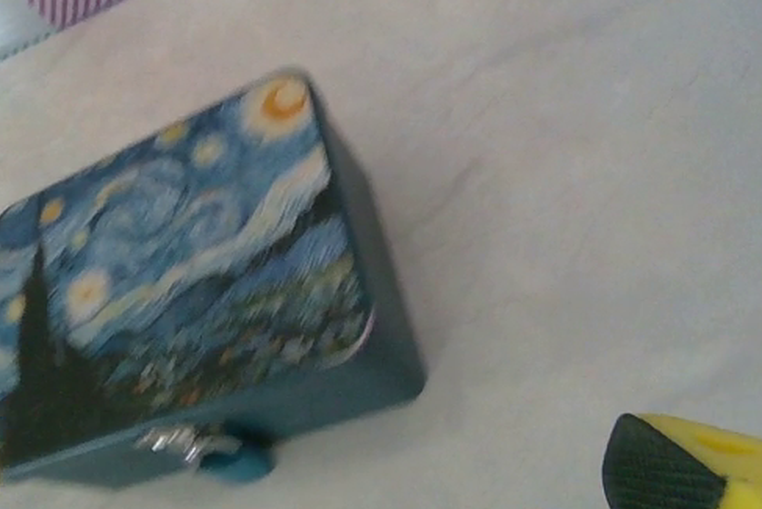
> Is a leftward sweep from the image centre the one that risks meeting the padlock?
Yes
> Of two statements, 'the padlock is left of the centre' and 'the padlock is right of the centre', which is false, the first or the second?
The second
